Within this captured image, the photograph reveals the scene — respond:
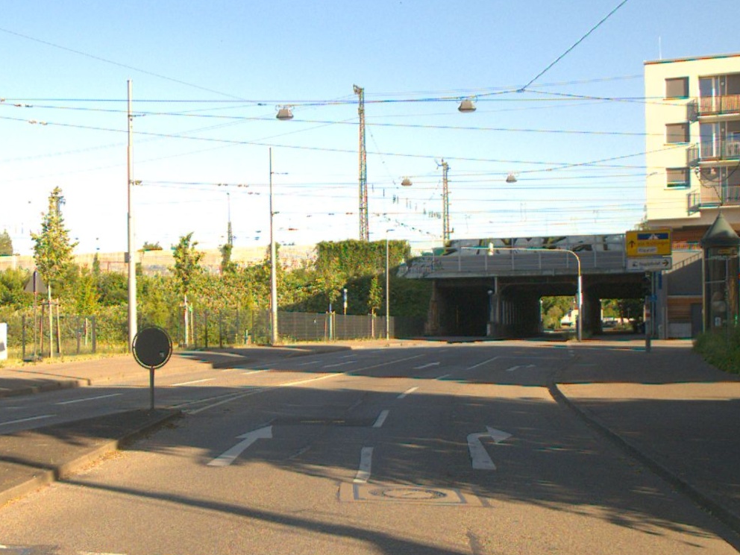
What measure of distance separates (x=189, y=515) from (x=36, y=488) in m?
2.20

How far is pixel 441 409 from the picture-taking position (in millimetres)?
22183

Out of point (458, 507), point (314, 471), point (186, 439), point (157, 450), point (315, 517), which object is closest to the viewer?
point (315, 517)

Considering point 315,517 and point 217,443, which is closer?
point 315,517

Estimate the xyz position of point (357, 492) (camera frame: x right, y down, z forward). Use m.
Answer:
(-0.11, 1.87, 10.95)

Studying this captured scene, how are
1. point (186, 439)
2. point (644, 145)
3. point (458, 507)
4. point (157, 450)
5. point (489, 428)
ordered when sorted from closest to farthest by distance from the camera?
point (458, 507), point (157, 450), point (186, 439), point (489, 428), point (644, 145)

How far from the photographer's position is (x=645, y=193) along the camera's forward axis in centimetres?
8145

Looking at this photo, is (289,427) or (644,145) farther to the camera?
(644,145)

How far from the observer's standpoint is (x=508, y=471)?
12850 mm

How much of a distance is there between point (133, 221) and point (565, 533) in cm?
3922

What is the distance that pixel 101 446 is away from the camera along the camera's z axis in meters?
14.5

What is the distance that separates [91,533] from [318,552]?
5.76 feet

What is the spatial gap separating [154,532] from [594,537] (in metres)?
3.23

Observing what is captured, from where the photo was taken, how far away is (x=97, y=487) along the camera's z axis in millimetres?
11393

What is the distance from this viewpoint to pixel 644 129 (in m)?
81.6

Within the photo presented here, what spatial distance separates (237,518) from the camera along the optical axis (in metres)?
9.45

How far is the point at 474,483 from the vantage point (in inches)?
474

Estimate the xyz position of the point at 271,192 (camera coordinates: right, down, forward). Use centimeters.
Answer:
(-532, -442, 6541)

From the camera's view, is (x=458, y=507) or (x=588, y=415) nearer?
(x=458, y=507)

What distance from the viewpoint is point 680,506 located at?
35.1 feet

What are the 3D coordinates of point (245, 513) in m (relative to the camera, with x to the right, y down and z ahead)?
(-1.00, 1.82, 9.64)

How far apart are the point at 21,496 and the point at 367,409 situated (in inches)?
487

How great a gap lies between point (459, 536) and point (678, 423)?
973 cm
